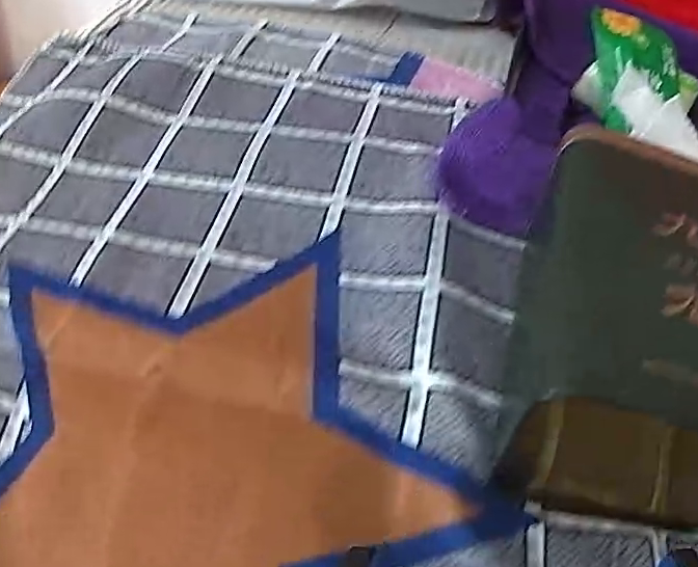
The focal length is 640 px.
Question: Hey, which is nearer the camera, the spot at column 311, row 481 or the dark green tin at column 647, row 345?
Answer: The dark green tin at column 647, row 345

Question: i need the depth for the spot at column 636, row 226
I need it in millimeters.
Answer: Approx. 177mm

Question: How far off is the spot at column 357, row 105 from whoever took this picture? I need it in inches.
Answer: Approx. 12.0in

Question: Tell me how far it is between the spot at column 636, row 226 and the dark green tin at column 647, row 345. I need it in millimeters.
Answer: Approx. 45mm

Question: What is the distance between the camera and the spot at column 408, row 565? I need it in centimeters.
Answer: Approx. 16.7cm

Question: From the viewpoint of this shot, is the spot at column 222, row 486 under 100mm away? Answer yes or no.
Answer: No

